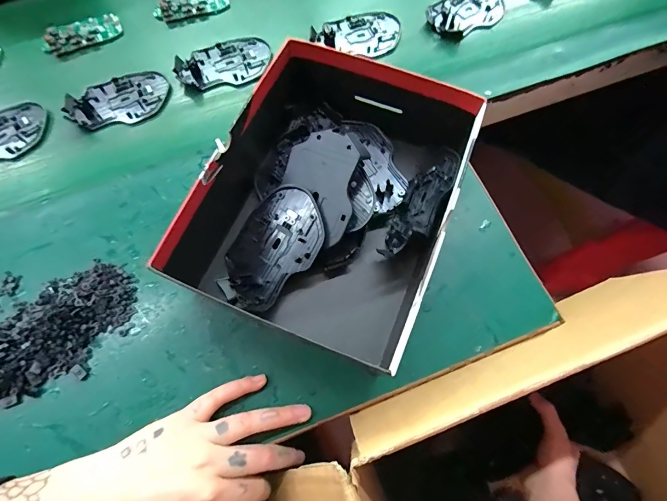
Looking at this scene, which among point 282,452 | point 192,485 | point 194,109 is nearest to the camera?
point 192,485

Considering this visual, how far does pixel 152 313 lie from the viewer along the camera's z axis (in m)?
0.329

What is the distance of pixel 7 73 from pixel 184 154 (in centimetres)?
27.7

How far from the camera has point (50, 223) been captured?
14.42 inches

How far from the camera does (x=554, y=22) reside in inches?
18.00

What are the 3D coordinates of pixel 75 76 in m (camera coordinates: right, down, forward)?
(-0.313, -0.211, 0.431)

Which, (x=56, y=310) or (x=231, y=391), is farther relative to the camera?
(x=56, y=310)

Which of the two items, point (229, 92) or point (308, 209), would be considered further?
point (229, 92)

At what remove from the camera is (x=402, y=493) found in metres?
0.529

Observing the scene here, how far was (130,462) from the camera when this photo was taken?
26.2 cm

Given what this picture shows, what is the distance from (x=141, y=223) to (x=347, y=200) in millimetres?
218

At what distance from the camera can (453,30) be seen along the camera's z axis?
453mm

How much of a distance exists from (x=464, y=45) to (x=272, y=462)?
50.7cm

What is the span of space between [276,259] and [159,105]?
259 mm

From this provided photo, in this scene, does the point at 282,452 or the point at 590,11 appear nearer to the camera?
the point at 282,452

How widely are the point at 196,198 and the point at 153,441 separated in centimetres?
19.0

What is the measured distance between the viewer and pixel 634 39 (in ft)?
1.439

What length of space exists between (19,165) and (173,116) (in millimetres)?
176

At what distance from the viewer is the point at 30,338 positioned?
311mm

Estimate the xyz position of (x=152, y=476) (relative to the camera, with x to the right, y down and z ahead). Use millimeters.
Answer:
(-129, 161, 253)

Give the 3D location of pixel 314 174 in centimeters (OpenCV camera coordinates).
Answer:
(-1.7, -6.8, 31.8)

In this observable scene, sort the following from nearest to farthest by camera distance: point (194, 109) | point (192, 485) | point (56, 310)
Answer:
point (192, 485) < point (56, 310) < point (194, 109)

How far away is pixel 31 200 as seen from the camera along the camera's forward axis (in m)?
0.380
